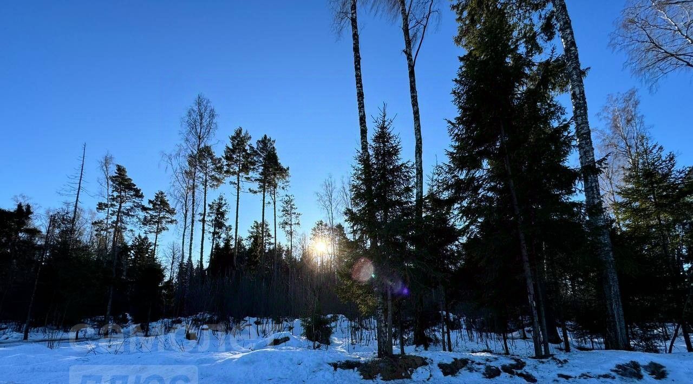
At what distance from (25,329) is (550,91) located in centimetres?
2598

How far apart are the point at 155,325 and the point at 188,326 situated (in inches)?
253

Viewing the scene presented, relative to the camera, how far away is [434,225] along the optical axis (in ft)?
31.3

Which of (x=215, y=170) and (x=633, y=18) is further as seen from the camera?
(x=215, y=170)

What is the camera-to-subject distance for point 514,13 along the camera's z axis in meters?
10.9

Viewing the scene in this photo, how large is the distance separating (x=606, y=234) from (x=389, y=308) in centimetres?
591

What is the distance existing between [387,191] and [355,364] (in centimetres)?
411

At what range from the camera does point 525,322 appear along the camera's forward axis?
1504 cm

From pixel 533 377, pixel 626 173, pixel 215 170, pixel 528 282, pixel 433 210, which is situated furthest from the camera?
pixel 215 170

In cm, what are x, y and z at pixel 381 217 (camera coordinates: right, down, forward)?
(92, 68, 796)

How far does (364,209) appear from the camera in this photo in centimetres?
785

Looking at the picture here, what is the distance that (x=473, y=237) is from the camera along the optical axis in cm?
782

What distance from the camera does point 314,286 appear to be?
19.8 m

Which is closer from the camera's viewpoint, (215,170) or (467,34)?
(467,34)

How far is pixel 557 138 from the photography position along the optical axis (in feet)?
23.7

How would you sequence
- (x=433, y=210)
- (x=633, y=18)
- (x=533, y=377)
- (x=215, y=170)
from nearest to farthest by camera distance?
(x=533, y=377), (x=433, y=210), (x=633, y=18), (x=215, y=170)

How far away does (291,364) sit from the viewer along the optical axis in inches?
244

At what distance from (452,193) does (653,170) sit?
28.7ft

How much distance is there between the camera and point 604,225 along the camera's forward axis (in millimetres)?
7371

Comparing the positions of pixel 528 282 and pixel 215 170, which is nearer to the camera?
pixel 528 282

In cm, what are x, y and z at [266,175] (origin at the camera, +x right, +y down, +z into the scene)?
(-699, -144, 2633)

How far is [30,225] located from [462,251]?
29155 millimetres

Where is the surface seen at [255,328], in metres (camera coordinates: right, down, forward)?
(-4.91, 7.37, 16.30)
